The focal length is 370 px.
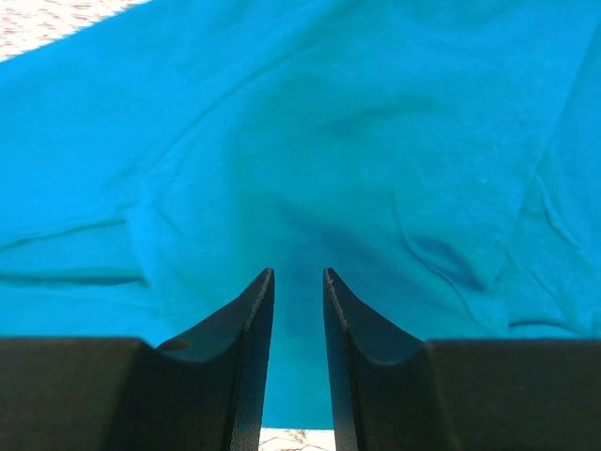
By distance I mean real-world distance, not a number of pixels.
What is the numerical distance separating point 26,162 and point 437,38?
8.28 inches

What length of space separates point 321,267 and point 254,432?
3.79 inches

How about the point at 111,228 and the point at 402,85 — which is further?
the point at 111,228

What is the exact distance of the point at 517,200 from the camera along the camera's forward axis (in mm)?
153

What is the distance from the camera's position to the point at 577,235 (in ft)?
0.51

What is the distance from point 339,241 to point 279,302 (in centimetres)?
4.7

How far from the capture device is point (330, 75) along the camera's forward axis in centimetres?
15.2

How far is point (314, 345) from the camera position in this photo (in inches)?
7.84

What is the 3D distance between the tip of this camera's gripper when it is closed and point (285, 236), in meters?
0.04

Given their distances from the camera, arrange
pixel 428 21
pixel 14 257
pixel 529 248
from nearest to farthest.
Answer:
pixel 428 21
pixel 529 248
pixel 14 257

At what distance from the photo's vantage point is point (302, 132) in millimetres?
163

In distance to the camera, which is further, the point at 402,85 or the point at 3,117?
the point at 3,117

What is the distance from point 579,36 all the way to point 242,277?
17.2 centimetres

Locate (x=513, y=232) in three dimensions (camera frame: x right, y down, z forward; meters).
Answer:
(0.093, 0.001, 0.161)

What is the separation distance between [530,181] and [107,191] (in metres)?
0.20

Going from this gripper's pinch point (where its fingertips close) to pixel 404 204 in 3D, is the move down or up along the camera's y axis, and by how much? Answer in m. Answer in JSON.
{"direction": "up", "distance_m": 0.030}

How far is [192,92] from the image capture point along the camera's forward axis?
6.60 inches

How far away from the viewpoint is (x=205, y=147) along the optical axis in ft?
0.57

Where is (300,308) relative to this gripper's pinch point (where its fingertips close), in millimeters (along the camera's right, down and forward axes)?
(1, 22, 43)

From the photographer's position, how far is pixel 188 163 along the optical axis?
178 mm

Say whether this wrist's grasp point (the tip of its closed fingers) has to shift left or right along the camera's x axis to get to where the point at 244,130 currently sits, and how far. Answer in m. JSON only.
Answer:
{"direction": "left", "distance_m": 0.024}

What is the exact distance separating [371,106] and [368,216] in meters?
0.05

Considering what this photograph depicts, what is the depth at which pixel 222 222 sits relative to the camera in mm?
185

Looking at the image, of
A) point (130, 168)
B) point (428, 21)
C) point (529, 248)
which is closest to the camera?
point (428, 21)

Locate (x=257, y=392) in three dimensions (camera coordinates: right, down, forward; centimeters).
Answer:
(-1.2, 4.4, 10.0)

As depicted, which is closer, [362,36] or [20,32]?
[362,36]

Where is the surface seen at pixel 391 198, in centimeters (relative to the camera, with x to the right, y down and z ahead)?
(4.0, -1.4, 16.4)
